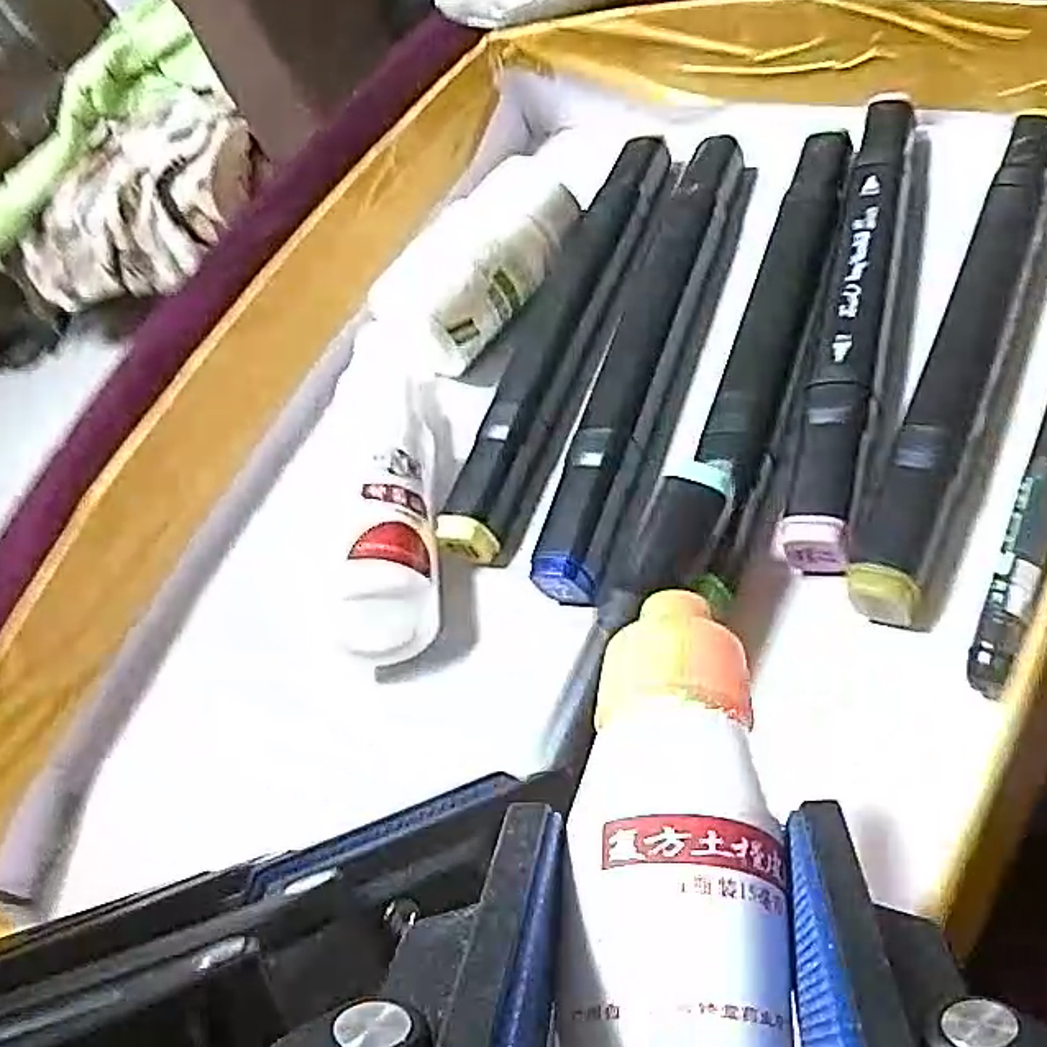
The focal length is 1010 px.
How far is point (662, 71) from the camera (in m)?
0.282
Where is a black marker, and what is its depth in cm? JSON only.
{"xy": [1039, 512], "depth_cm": 17.2}
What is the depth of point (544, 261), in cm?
26.1
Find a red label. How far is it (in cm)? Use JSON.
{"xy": [665, 837], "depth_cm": 10.9}
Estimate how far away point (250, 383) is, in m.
0.268
